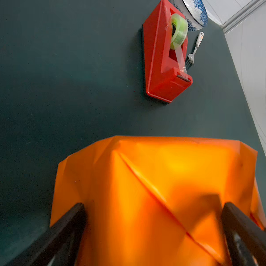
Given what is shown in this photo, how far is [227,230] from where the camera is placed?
0.277 ft

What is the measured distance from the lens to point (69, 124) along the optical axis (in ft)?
0.61

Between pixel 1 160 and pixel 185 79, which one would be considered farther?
pixel 185 79

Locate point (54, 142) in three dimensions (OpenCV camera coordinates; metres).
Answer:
(-0.083, 0.009, 0.175)

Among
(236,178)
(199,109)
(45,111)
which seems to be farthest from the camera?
(199,109)

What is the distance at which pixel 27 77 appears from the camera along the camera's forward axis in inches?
6.95

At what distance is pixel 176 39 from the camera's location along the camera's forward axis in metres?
0.23

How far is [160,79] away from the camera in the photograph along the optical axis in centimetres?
23.1

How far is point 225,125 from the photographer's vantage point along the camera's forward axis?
15.71 inches

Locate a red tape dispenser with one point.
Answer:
(163, 57)

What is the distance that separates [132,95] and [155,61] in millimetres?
66

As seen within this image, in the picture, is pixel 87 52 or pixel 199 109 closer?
pixel 87 52

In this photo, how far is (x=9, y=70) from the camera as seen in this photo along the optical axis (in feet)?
0.56

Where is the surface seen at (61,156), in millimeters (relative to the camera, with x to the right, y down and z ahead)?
(-76, 24, 175)

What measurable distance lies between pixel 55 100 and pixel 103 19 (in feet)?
0.53

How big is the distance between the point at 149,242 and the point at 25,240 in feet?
0.43

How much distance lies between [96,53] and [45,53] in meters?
0.07

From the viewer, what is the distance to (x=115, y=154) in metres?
0.08
